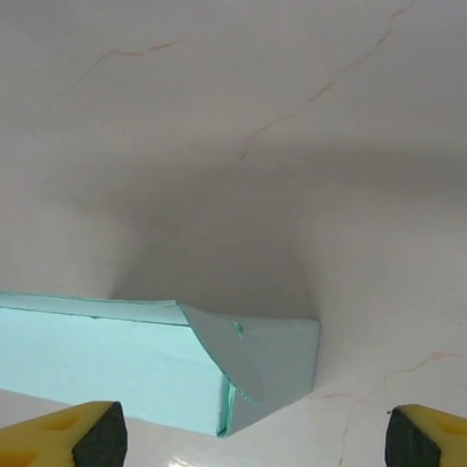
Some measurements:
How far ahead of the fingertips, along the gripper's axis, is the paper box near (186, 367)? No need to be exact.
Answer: approximately 0.06 metres
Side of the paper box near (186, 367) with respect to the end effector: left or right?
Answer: left
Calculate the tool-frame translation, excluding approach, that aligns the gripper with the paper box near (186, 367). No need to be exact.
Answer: 0.03 metres to the left, 0.04 metres down
